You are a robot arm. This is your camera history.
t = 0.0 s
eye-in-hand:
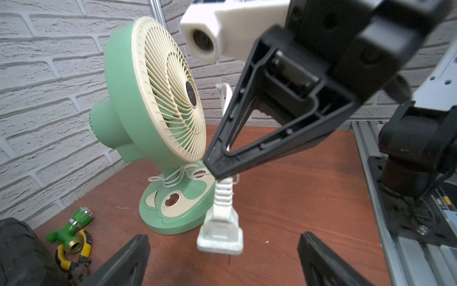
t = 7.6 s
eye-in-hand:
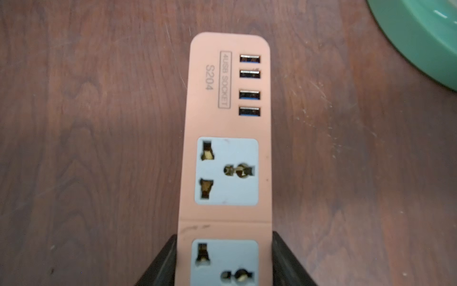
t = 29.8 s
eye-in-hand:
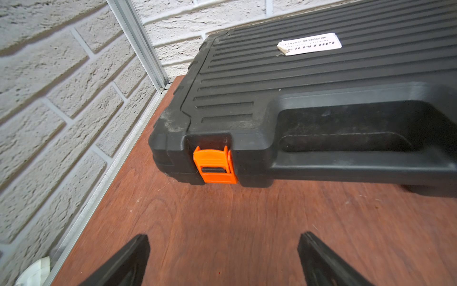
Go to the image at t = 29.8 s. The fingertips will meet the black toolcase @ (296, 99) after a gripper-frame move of 2 inches right, 2 inches up and 3 inches forward.
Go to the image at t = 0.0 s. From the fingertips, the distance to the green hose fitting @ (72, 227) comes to 17 inches.
